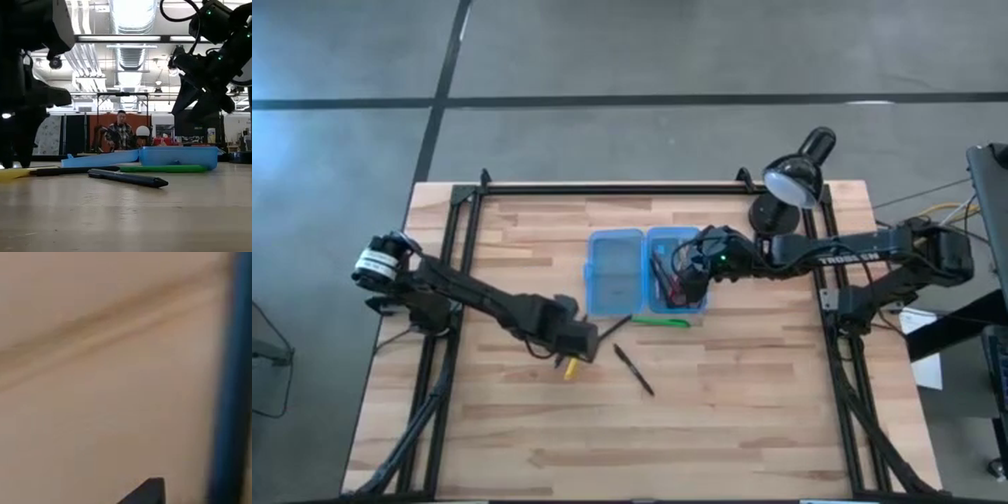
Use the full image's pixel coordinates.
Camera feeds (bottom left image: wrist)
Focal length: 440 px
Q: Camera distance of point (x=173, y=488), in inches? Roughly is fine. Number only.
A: 5
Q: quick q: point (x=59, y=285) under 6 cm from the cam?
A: No
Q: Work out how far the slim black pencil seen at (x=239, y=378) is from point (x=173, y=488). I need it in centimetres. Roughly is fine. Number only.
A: 4
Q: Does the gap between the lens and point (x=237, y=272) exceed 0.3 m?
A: No
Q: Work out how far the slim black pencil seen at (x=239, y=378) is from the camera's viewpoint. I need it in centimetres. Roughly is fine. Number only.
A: 12
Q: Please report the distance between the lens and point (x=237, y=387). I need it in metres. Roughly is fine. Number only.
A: 0.12
